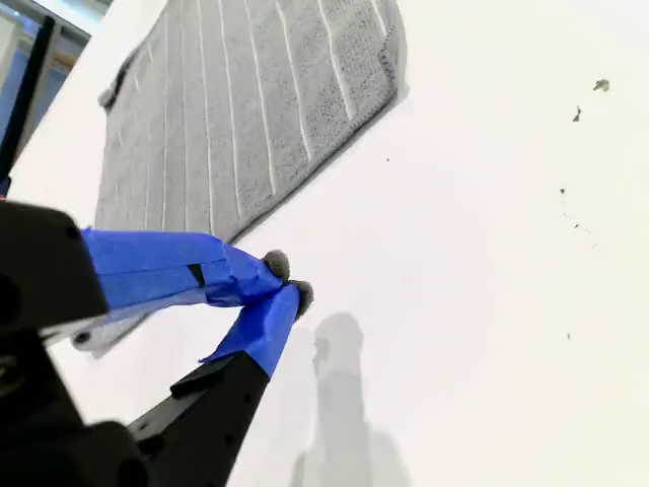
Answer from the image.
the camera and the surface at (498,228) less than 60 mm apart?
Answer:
no
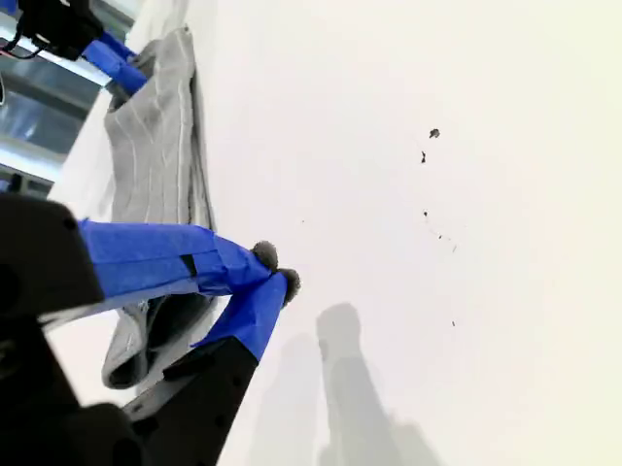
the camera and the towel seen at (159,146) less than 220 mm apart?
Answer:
no
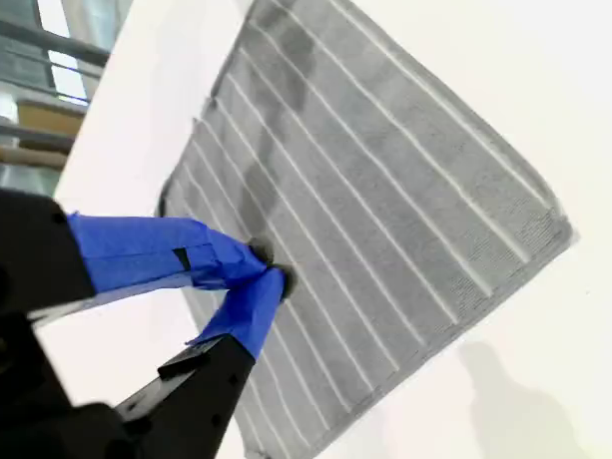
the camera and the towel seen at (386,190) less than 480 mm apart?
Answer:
yes
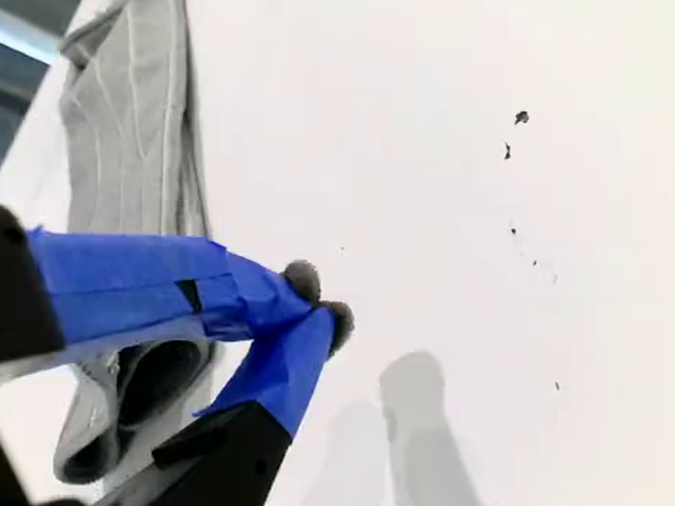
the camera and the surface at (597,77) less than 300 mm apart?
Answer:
yes
